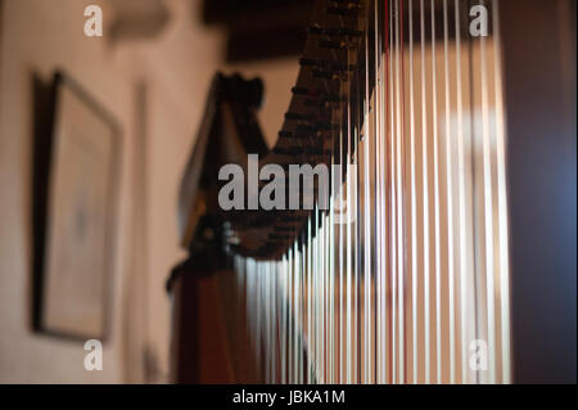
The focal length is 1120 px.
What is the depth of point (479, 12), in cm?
114.0
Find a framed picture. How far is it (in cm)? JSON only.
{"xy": [76, 213], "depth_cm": 257.6}
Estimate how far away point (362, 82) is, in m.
1.303
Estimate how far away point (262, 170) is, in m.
1.557
